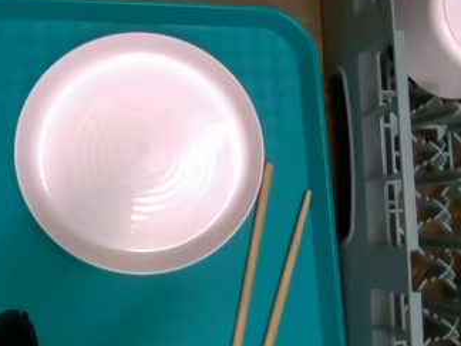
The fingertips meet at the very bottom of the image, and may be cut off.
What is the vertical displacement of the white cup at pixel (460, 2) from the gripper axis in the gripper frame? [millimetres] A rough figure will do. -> 33 up
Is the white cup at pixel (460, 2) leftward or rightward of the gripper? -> right
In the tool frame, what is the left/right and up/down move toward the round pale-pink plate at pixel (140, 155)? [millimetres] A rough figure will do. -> 94 left, 78 down
